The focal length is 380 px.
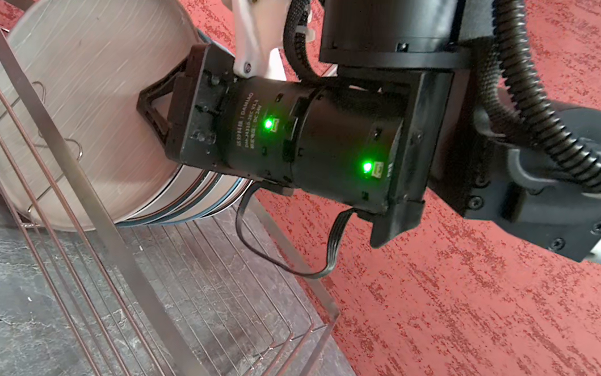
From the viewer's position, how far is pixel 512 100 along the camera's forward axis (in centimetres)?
17.9

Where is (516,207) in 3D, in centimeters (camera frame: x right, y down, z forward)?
(8.5, 0.9, 18.5)

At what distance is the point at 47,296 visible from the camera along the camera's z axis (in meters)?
0.26

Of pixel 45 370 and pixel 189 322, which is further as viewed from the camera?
pixel 189 322

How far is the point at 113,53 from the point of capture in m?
0.30

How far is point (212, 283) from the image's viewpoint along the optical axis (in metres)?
0.50

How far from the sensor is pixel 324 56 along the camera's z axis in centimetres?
18.7

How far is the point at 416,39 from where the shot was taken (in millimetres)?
173

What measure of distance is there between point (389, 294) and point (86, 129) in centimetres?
68.0

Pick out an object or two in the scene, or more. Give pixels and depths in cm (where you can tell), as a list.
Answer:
- plain white plate (88,82): 30.0 cm
- dish rack (164,326)

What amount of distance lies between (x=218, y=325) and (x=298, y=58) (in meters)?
0.33

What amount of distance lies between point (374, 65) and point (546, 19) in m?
0.81

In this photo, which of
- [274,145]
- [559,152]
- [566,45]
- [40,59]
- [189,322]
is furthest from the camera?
[566,45]

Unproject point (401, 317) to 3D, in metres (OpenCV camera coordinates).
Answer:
(0.186, 0.238, 0.806)

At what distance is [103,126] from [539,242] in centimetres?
28.7

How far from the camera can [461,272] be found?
0.79 metres

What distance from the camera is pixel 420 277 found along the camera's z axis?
31.91 inches

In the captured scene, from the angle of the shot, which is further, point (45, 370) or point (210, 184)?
point (210, 184)
